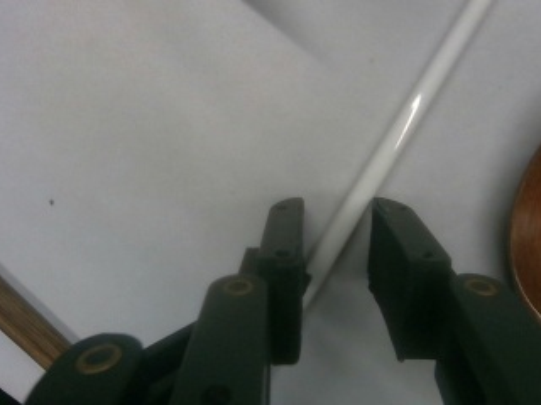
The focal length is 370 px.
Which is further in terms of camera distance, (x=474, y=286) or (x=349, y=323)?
(x=349, y=323)

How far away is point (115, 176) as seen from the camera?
11.7 centimetres

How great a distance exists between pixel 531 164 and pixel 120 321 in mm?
129

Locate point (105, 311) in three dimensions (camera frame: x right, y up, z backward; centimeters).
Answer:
(-5.2, -3.5, -12.2)

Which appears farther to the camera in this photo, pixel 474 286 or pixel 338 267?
pixel 338 267

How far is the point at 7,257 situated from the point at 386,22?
138mm

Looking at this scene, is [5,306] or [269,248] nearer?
[269,248]

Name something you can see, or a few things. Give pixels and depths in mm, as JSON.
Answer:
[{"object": "thin white chopstick", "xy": [394, 137], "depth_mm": 104}]

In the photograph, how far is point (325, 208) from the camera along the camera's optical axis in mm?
109

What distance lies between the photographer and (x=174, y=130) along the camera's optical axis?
0.114 meters

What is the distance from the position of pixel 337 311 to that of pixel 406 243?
4.7 cm

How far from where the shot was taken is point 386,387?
11.1cm

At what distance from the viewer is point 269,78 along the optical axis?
0.108m

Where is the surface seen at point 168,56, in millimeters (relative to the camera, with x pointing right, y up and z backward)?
(-30, 43, -112)

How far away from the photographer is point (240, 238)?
113 millimetres

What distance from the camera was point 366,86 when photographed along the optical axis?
104 millimetres

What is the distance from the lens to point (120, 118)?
116mm
